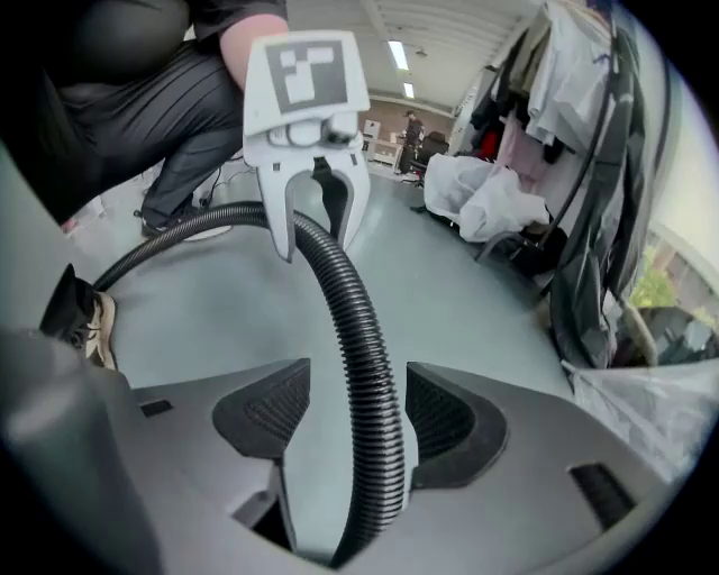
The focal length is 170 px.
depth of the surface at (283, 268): 0.372 m
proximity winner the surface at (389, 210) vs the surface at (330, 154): the surface at (330, 154)
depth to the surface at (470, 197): 0.662 m
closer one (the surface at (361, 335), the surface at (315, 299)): the surface at (361, 335)
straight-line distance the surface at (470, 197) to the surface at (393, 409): 0.905 m
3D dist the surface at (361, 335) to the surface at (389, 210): 0.802 m
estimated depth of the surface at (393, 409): 0.097 m
